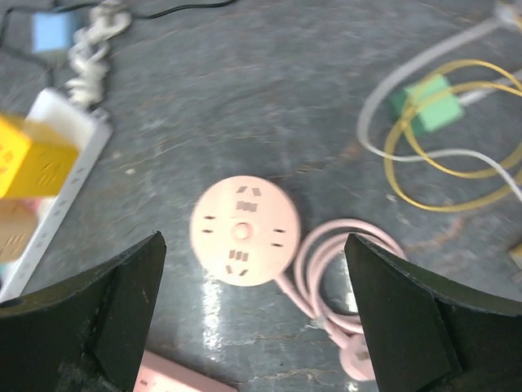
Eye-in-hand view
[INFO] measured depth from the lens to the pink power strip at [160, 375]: 306 mm
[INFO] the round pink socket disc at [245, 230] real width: 101 mm
